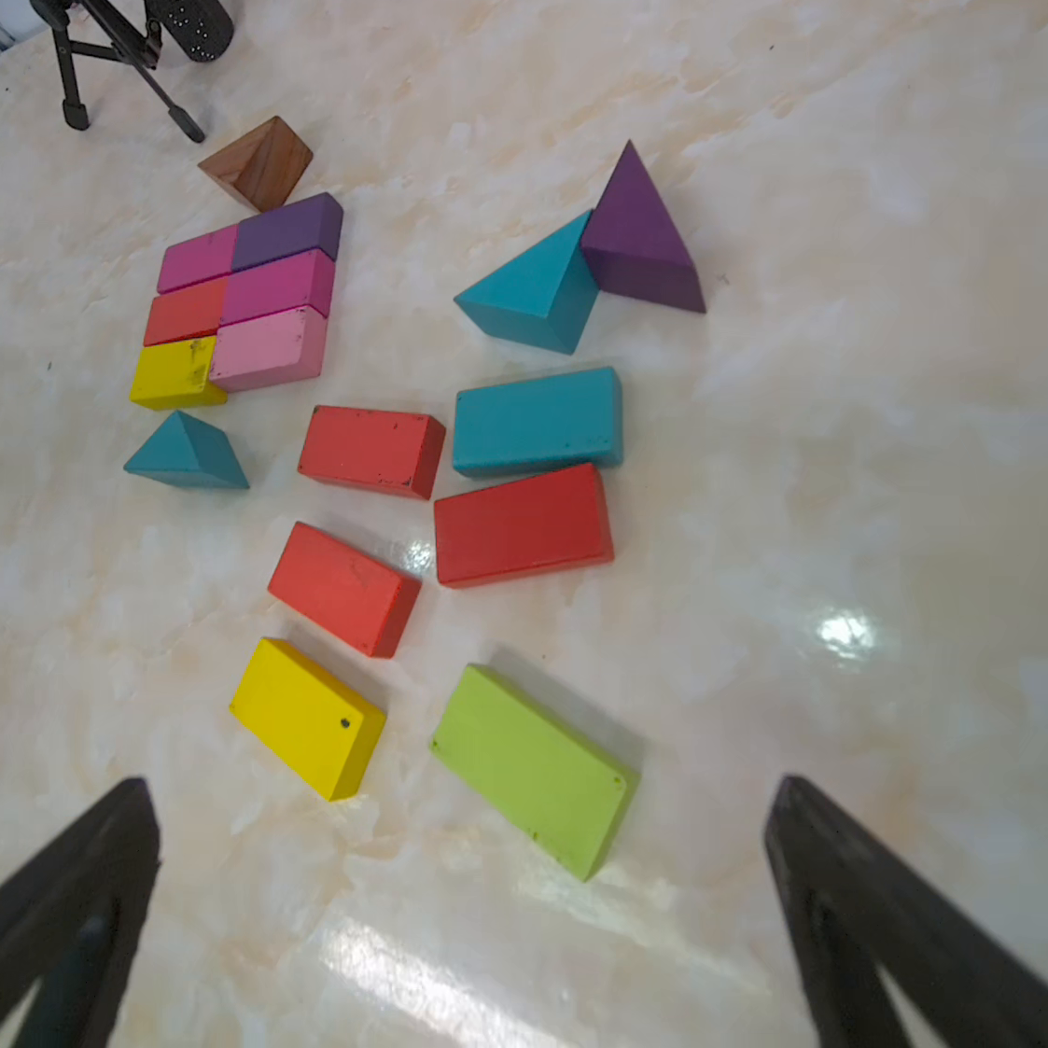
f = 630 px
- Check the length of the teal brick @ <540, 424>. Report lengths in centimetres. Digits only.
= 6.3
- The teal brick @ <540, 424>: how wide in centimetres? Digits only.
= 3.2
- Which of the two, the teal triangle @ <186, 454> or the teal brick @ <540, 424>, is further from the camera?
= teal triangle
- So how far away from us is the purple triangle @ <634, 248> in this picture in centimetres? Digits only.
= 21.0
